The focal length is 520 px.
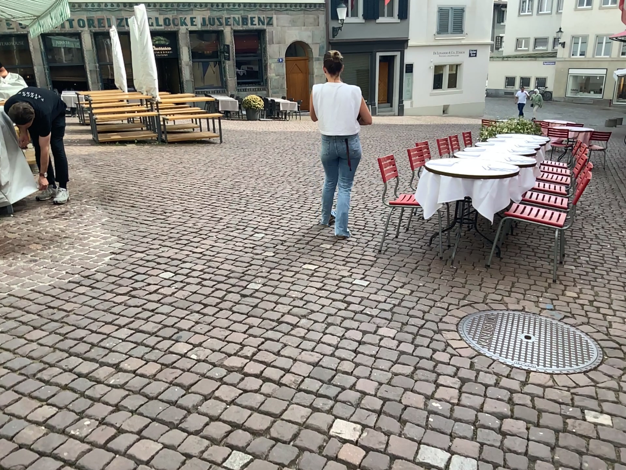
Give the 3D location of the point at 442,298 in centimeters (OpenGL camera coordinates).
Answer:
(87, -41, -336)

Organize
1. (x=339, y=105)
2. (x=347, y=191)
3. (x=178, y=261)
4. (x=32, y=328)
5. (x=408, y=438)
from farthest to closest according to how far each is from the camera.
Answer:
1. (x=347, y=191)
2. (x=339, y=105)
3. (x=178, y=261)
4. (x=32, y=328)
5. (x=408, y=438)

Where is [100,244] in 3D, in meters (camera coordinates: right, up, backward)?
(-1.65, -0.08, -4.14)

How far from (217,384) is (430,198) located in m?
2.36

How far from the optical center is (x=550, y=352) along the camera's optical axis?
2.69 metres

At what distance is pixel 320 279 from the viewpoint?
142 inches

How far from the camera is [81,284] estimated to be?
11.0ft

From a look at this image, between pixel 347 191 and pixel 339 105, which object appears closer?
pixel 339 105

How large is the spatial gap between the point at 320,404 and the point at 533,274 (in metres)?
2.40

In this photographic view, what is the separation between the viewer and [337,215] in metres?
4.72

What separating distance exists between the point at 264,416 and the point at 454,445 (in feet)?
2.45

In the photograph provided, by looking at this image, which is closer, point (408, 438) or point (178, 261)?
point (408, 438)

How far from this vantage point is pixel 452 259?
164 inches

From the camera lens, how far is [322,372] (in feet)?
8.01

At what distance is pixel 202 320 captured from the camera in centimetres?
290

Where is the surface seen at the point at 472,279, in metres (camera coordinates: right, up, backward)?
(1.18, -0.31, -3.74)

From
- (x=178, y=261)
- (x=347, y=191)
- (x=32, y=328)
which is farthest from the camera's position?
(x=347, y=191)

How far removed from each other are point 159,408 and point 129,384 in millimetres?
242

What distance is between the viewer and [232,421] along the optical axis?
2059 millimetres

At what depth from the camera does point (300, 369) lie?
8.05 feet

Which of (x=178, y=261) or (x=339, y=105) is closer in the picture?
(x=178, y=261)

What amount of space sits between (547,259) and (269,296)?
2433 mm

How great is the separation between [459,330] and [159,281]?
6.27ft
